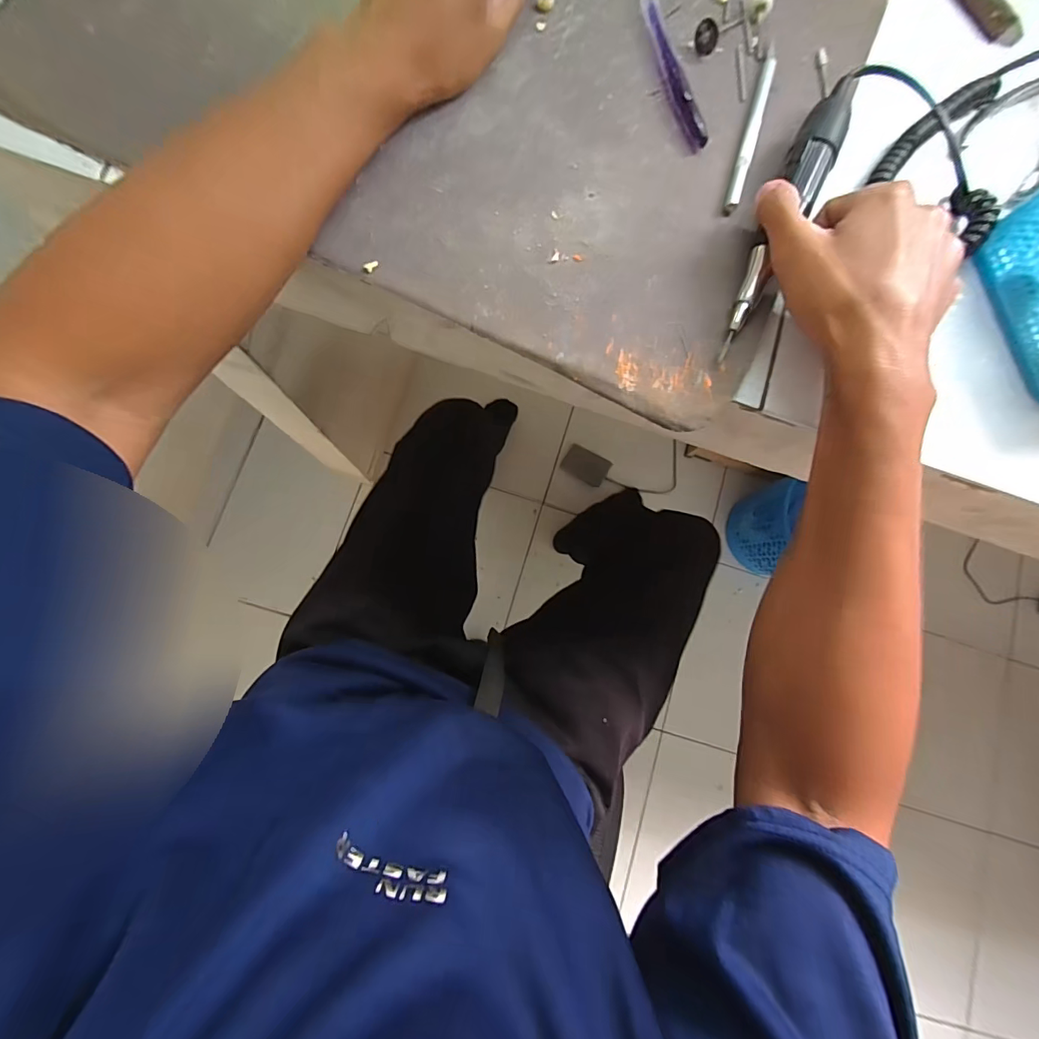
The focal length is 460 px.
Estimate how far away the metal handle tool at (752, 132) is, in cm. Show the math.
Edges: (773, 49), (728, 216)
Physical size across the view ≈ 11.2 cm
Size in pixels = sqrt((773 - 728)^2 + (216 - 49)^2) = 173 px
Distance = focal length * physical size / size in pixels = 460 * 11.2 / 173 = 29.8 cm
